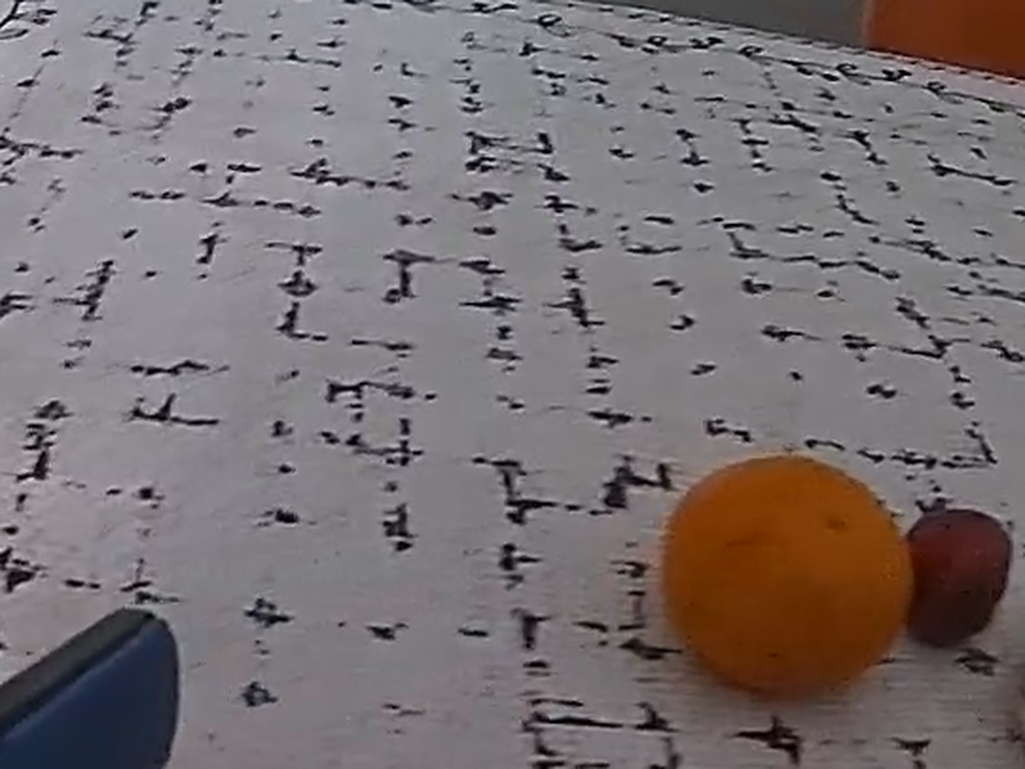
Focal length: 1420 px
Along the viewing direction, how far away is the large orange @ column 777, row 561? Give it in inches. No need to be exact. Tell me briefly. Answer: The large orange @ column 777, row 561 has a depth from the camera of 9 in.
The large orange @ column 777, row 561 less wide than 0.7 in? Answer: No
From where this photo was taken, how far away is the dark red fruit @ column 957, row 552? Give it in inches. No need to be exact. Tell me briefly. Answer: The distance from the camera to the dark red fruit @ column 957, row 552 is 10 in.
